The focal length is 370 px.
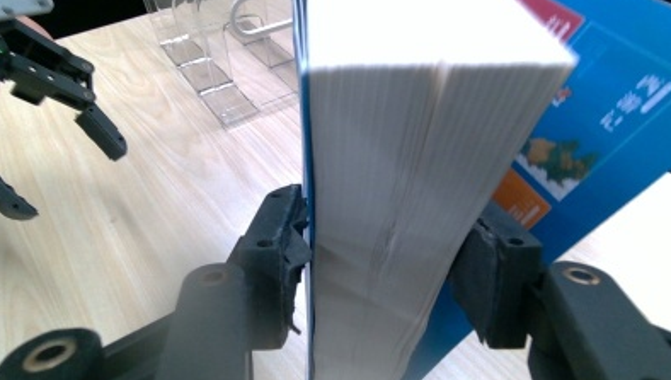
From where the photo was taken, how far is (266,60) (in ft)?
1.687

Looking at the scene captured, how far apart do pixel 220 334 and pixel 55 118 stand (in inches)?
19.85

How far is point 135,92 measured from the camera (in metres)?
0.469

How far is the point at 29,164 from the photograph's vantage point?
385 mm

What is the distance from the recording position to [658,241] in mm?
313

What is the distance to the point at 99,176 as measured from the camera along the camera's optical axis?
372 mm

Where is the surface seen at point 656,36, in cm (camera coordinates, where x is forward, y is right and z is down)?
(8.2, 7.2, -3.4)

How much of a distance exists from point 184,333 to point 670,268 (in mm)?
384

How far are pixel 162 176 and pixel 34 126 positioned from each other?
0.621 feet

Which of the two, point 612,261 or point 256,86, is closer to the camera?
point 612,261

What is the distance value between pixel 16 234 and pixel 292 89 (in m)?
0.314

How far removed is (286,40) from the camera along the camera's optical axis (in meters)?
0.553

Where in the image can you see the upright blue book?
[389, 159]

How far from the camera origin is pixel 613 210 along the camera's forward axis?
3.69 inches

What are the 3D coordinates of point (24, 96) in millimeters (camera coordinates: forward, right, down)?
(269, -225, -68)

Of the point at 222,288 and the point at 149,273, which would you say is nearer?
the point at 222,288

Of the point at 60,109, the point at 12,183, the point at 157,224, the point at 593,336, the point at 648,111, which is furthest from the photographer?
the point at 60,109

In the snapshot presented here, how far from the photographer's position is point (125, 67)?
509 mm
